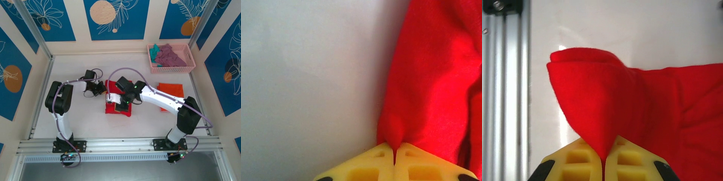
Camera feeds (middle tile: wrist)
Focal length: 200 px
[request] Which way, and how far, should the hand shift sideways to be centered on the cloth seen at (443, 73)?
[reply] right by 1.9 cm
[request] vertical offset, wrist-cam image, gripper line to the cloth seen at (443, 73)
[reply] up by 3.9 cm
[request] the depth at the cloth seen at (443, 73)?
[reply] 8.0 cm
